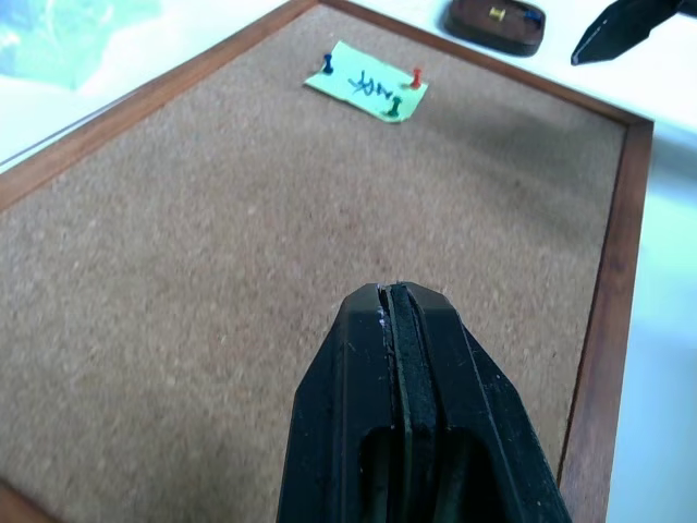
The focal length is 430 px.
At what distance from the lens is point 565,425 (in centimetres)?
16.4

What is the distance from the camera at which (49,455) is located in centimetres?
13.4

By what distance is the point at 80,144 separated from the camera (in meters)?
0.21

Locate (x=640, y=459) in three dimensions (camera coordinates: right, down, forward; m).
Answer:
(0.113, 0.076, 0.164)

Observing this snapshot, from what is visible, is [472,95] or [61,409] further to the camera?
[472,95]

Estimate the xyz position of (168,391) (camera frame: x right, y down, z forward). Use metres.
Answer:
(-0.064, 0.046, 0.151)

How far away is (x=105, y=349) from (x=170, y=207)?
0.07 m

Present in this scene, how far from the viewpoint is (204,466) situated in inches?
5.46

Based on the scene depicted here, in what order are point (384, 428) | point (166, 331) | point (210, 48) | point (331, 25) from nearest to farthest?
point (384, 428) < point (166, 331) < point (210, 48) < point (331, 25)

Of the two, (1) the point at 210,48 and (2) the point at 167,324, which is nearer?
(2) the point at 167,324

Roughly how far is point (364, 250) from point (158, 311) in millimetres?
92

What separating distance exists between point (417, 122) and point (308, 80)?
0.07m

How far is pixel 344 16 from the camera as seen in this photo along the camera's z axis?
0.33m

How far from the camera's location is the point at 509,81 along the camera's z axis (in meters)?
0.31

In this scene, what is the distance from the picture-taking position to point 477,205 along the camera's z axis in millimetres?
229

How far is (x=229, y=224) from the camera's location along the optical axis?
0.20m

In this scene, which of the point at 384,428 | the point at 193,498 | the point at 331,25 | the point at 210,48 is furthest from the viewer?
the point at 331,25

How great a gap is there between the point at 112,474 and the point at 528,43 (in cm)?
38.6

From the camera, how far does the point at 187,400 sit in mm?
150

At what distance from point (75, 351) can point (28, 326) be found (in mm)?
21

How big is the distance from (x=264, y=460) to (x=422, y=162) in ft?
0.57

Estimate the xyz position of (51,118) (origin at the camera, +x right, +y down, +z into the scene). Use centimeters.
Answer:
(-15.7, -7.7, 22.5)

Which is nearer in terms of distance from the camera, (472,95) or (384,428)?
(384,428)
